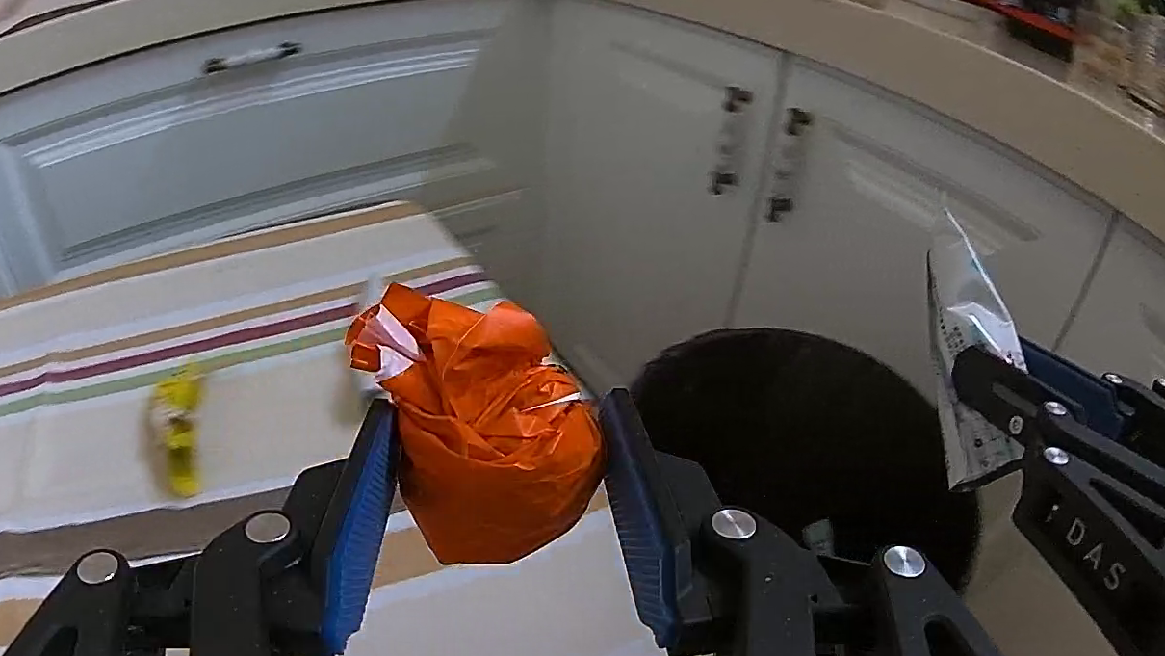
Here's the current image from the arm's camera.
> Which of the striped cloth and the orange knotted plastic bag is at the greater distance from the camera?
striped cloth
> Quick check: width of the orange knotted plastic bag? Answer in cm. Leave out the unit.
3.5
